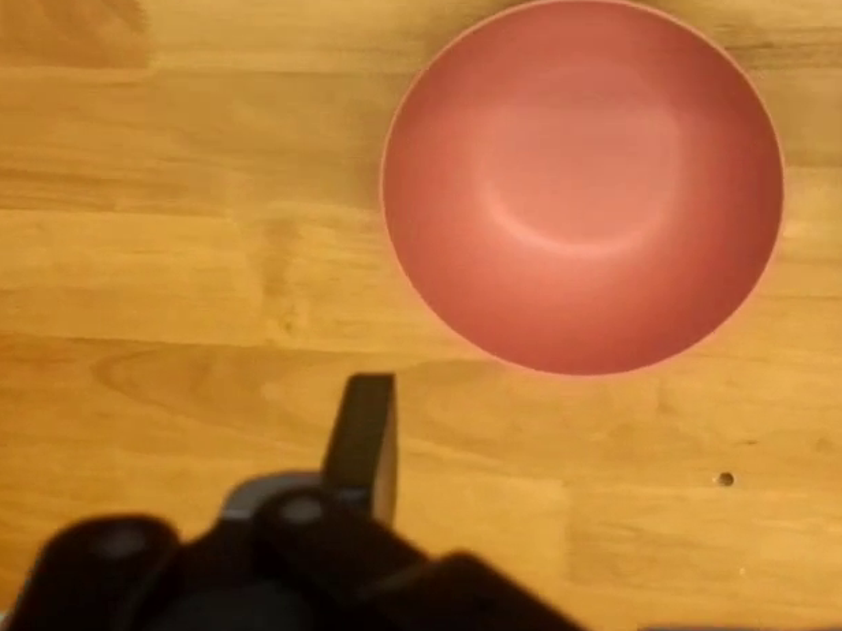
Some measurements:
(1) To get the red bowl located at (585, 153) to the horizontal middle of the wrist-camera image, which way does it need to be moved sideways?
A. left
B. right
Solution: A.
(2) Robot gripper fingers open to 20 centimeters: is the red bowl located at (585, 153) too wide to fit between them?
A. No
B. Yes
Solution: A.
